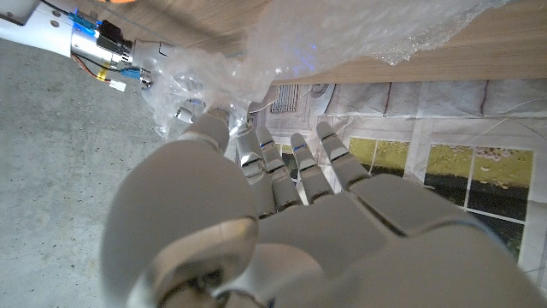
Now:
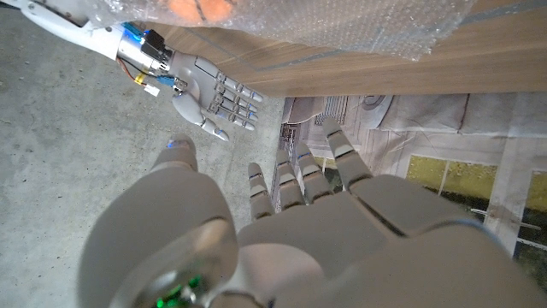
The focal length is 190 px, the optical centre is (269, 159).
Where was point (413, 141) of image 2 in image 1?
[351, 125]
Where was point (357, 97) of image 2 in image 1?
[306, 86]
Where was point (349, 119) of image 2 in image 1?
[301, 106]
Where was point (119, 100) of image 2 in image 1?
[43, 97]
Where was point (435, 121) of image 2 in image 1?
[367, 107]
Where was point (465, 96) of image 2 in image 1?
[388, 84]
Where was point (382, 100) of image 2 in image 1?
[326, 88]
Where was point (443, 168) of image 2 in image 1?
[373, 147]
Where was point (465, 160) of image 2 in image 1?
[388, 139]
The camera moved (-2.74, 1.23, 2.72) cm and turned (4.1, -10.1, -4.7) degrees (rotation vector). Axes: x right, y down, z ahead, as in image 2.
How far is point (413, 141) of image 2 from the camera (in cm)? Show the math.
Match in image 1: (351, 125)
Lens distortion: small
With the camera's turn undone = (351, 125) rotated by (-4.1, 10.1, 4.7) degrees = (396, 145)
Parallax in x = 396 - 413 = -17 px
Pixels from centre = 396 - 269 = 127 px
Depth = (focal length · move right - pixels from centre · move ahead) / parallax = (190 · (-2.74) - 127 · 2.72) / (-17) = (-520.6 - 345.44) / (-17) = -866.04 / (-17) = 50.9 cm
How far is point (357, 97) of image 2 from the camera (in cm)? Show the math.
Match in image 1: (306, 86)
Lens distortion: small, but non-square pixels can throw off triangulation
Depth ≈ 66.1 cm
